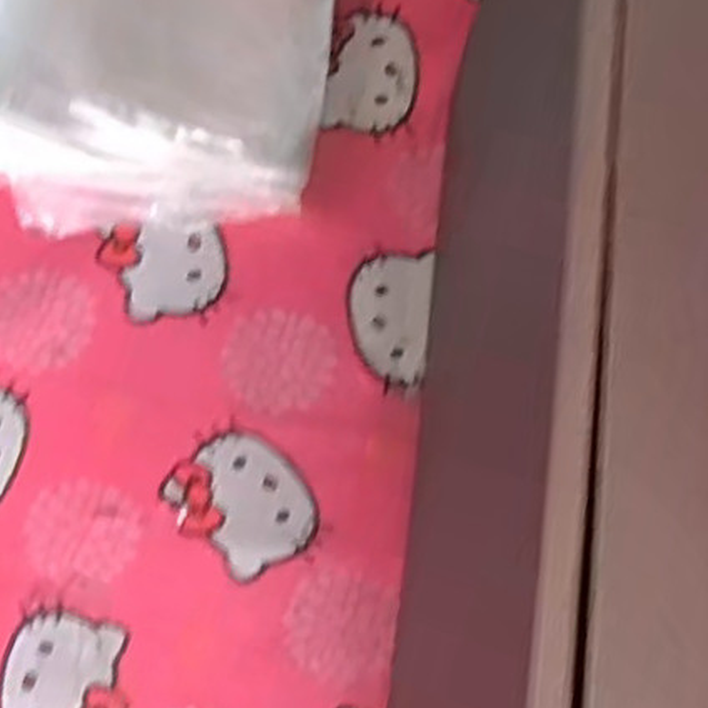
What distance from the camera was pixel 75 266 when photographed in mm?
619

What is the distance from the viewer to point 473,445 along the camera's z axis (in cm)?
60.3

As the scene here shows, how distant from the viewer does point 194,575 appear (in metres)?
0.610

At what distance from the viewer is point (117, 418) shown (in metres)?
0.615

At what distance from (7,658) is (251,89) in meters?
0.366

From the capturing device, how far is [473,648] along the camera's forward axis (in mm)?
576

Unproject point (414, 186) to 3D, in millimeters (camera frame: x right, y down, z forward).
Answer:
(37, -104, 630)

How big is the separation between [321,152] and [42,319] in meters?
0.199

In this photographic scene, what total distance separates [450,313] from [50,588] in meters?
0.284

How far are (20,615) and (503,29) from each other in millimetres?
430

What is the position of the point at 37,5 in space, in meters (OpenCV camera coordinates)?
(-0.194, -0.213, 0.604)

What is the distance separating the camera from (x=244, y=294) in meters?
0.621

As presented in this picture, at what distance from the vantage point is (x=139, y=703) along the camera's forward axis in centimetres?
60.4

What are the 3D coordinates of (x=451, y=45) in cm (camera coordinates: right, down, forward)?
(6.1, -19.5, 63.7)

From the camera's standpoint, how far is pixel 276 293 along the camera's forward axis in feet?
2.040

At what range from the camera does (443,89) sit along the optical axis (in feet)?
2.079

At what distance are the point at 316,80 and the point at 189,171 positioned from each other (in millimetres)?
101

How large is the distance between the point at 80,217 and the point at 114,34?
0.380ft
